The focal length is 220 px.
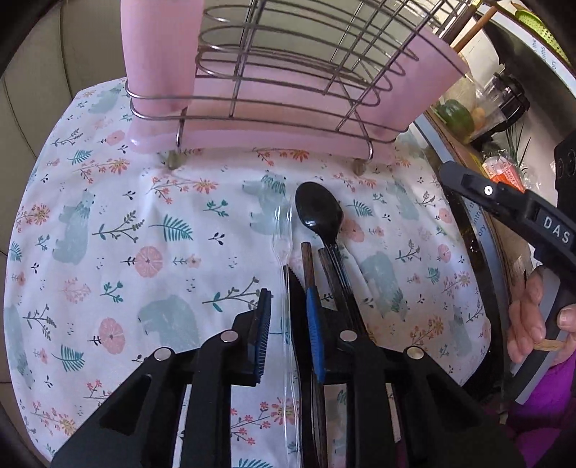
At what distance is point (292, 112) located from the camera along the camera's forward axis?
17.2cm

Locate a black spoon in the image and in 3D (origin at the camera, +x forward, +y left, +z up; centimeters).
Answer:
(320, 212), at (16.8, -2.4, 1.9)

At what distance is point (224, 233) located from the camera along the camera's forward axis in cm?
15.0

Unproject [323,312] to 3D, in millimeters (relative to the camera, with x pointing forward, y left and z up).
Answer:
(93, -15, -33)

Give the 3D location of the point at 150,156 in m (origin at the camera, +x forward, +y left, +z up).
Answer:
(0.155, 0.118, 0.070)

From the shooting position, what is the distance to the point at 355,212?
198 millimetres

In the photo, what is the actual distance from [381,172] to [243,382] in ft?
0.83

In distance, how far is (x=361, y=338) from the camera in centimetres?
7.4

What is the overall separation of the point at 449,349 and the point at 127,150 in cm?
36.7

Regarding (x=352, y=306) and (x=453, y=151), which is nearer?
(x=352, y=306)

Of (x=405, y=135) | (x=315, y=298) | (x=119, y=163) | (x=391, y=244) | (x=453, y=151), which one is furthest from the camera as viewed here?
(x=453, y=151)

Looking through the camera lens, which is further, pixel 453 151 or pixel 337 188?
pixel 453 151

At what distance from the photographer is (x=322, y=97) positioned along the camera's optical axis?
19.9cm

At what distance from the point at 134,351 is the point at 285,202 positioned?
153 millimetres

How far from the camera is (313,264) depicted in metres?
0.16

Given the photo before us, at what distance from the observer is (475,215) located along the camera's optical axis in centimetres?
32.3

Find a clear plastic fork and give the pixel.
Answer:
[284, 248]

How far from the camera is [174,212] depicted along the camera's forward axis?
5.60 inches

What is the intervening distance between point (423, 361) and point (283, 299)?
9.9cm
